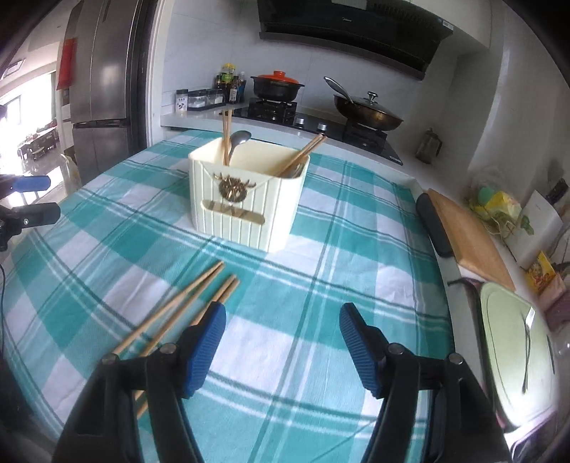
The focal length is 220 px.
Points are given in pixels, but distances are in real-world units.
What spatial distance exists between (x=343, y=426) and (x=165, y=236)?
35.4cm

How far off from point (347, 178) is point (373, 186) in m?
0.088

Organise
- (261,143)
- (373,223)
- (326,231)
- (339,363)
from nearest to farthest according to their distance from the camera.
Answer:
(339,363) → (261,143) → (326,231) → (373,223)

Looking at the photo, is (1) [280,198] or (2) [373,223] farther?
(2) [373,223]

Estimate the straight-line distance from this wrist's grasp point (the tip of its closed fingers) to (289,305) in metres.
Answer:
0.146

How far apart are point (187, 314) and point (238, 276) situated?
0.285 feet

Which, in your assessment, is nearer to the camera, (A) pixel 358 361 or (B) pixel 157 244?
(A) pixel 358 361

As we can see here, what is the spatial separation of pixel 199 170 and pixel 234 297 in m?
0.170

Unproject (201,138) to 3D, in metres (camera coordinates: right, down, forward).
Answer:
(-0.277, -0.375, 0.654)

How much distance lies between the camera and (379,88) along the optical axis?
2.784ft

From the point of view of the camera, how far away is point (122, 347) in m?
0.177

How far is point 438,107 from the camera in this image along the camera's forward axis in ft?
2.540

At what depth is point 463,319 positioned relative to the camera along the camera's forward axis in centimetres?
23.4

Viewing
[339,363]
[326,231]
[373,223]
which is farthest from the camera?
[373,223]

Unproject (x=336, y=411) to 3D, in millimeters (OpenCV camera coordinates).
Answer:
(58, 174, 177)

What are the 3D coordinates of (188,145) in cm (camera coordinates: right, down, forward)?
(-29.8, -32.4, 60.1)

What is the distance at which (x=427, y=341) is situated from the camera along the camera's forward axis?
249 mm

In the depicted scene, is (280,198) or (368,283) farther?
(368,283)

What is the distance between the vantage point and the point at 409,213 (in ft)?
1.714

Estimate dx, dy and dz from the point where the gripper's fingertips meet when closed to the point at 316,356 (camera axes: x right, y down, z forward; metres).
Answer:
(0.039, 0.088, 0.095)

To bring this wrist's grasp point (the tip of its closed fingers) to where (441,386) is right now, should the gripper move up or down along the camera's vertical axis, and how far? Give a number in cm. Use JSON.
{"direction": "down", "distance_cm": 1.8}

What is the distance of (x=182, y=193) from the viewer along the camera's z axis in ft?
1.322

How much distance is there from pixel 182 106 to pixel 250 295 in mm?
886

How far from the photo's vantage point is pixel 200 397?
168 mm

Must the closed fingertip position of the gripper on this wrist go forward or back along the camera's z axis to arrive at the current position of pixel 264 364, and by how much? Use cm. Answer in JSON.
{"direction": "forward", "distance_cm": 8.1}

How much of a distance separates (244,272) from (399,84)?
48.12 inches

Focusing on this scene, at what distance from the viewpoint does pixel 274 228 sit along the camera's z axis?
29.7cm
